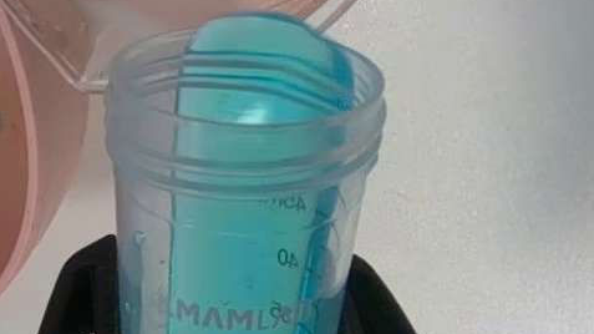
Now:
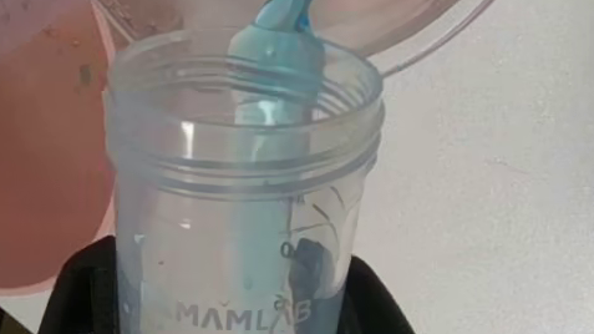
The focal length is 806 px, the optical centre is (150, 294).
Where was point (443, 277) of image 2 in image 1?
hidden
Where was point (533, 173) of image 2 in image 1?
[425, 203]
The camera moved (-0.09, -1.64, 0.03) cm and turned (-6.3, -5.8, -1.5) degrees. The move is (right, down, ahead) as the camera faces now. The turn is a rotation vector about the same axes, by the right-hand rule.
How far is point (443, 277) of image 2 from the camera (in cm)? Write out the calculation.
Same point in image 1: hidden, so can't triangulate
Depth by eye: about 25.6 cm
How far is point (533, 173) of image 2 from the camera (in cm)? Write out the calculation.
Same point in image 1: (425, 203)
Lens distortion: small
Corrected for the turn = (425, 203) rotated by (6.3, 5.8, 1.5) degrees = (530, 115)
Shift in y = 115 - 173 = -58 px
Pixels from centre = 115 - 294 = -179 px
Depth = (focal length * move down - pixels from centre * move ahead) / shift = (806 * (-1.64) - (-179) * 0.03) / (-58) = (-1321.84 - (-5.37)) / (-58) = -1316.47 / (-58) = 22.7 cm
